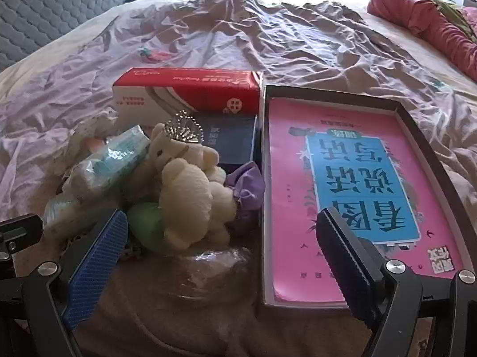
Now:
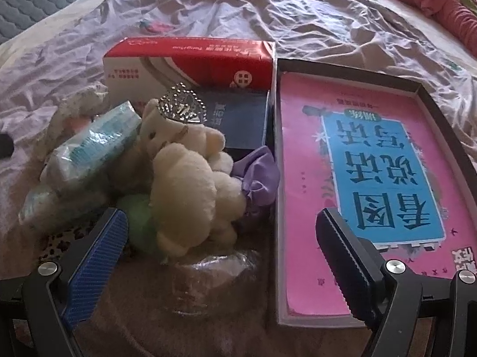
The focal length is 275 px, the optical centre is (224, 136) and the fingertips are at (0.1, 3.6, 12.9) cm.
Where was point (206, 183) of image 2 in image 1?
[203, 190]
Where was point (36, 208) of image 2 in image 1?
[57, 215]
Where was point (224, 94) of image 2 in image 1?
[218, 119]
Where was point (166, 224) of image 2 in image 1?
[172, 223]
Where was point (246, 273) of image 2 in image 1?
[238, 265]
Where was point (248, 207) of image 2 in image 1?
[238, 211]
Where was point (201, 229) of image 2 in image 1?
[200, 227]
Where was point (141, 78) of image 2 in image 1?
[146, 105]
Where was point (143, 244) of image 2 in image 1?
[151, 243]
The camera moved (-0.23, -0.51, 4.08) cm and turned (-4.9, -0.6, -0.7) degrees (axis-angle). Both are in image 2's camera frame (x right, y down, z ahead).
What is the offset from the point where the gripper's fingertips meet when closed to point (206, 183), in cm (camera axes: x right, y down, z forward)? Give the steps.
Same point in image 1: (203, 190)
Lens distortion: small
Corrected for the turn = (203, 190) rotated by (4.9, 0.6, 0.7) degrees = (206, 166)
Disparity in y = 166 − 183 = -17 px
Pixels from centre = 166 − 136 = 30 px
Depth = (focal length × move down − pixels from centre × move ahead) / disparity = (275 × (-0.51) − 30 × 4.08) / (-17) = (-140.25 − 122.4) / (-17) = -262.65 / (-17) = 15.4 cm
Right of the camera = (x − centre x) × depth / focal length = (206 − 224) × 15.4 / 275 = -1.0 cm
Down from the camera = (y − centre y) × depth / focal length = (183 − 136) × 15.4 / 275 = 2.6 cm
Offset = (right, down, depth) − fingertips = (-1.0, 2.6, 15.4) − (0.1, 3.6, 12.9) = (-1.1, -1.0, 2.5) cm
Between the fingers? no
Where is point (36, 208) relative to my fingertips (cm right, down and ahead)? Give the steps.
Same point in image 1: (57, 215)
Lens distortion: too large to triangulate
Depth ≈ 16.5 cm
Right of the camera ≈ -14.0 cm
Down from the camera ≈ 5.4 cm
Offset = (right, down, depth) − fingertips = (-14.0, 5.4, 16.5) − (0.1, 3.6, 12.9) = (-14.1, 1.8, 3.6) cm
Between the fingers? no
